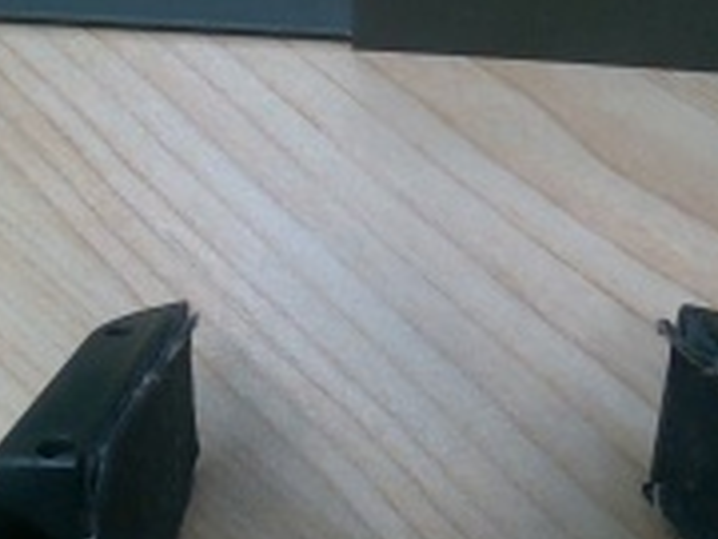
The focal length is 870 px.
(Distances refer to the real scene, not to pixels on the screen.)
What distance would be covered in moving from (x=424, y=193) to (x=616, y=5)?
4.2 centimetres

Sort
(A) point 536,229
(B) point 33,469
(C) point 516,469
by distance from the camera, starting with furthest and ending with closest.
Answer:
(A) point 536,229
(C) point 516,469
(B) point 33,469

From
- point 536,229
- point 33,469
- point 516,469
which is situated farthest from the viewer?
point 536,229

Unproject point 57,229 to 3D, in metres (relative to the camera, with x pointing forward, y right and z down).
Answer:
(0.126, -0.044, -0.006)

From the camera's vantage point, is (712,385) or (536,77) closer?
(712,385)

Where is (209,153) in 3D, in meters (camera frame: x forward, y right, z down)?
(0.135, -0.023, -0.018)

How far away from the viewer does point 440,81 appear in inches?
5.67

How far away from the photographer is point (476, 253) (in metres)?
0.12

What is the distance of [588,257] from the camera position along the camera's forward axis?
125 millimetres

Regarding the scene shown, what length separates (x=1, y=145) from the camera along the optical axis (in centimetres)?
13.5

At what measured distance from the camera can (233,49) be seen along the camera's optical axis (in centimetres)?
14.7

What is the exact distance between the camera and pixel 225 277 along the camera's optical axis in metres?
0.12

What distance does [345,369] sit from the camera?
11.4cm

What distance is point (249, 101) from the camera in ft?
0.46

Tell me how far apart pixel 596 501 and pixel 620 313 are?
0.03 m

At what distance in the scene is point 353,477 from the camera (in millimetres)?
106

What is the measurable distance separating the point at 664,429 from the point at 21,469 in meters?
0.06

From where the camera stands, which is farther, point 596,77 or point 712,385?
point 596,77

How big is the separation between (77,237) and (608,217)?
0.08 metres

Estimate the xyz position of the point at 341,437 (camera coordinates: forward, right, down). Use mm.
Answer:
(109, -2, 21)

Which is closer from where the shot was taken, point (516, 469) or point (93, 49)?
point (516, 469)
